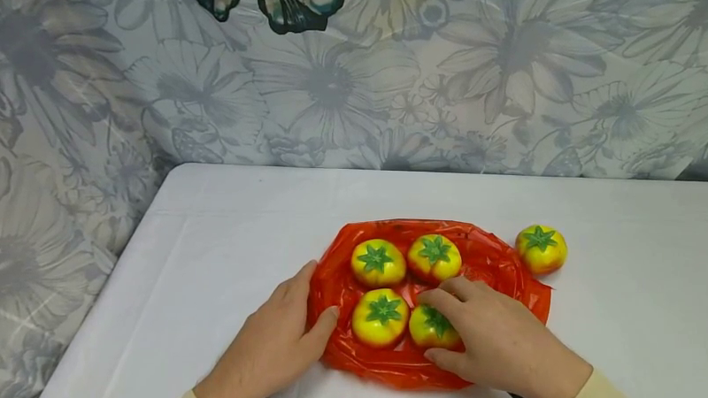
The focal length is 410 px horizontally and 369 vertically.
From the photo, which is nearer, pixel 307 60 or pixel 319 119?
pixel 307 60

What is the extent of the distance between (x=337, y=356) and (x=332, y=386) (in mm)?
49

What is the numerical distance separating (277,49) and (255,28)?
0.115ft

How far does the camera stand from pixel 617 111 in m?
0.541

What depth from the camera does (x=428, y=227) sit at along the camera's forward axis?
578mm

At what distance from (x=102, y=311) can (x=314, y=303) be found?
0.268m

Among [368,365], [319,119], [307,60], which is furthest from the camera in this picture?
[319,119]

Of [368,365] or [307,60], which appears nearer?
[368,365]

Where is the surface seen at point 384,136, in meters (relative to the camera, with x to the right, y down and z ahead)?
(0.049, -0.110, 0.658)

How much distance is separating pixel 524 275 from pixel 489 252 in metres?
0.061

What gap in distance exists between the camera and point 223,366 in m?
0.401

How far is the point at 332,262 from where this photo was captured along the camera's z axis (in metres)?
0.513

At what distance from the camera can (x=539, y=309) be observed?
18.79 inches

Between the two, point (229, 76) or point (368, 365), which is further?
point (229, 76)

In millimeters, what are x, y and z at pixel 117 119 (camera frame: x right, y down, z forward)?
(-329, -125, 653)

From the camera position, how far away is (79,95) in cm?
58.2

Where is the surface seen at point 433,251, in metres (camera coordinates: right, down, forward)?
(0.101, 0.074, 0.518)

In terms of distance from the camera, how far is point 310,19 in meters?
0.491

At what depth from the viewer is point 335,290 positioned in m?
0.508

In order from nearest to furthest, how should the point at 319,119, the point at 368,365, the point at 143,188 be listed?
1. the point at 368,365
2. the point at 319,119
3. the point at 143,188

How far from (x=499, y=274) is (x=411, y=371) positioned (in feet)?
0.568

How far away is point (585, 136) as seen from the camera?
573mm

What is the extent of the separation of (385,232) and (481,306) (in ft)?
0.748
